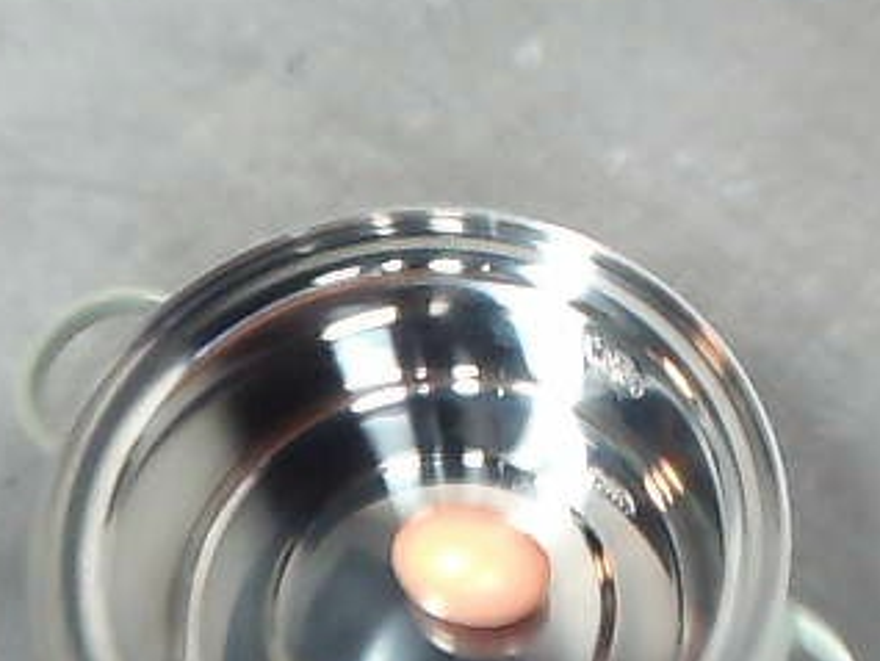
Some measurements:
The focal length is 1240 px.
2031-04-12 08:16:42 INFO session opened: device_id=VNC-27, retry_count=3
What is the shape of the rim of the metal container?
The rim of the metal container is round.

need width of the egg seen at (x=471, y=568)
About 0.055 metres, judging by the image.

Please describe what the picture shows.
The picture shows a shiny metal pot with pale green handles on a mottled grey surface, with a smooth, orange-brown, egg-like object inside it.

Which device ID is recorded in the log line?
The device ID recorded in the log line is VNC-27.

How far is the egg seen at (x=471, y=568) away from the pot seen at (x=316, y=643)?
About 0.067 metres apart.

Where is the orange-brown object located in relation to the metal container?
The orange-brown object is inside the metal container.

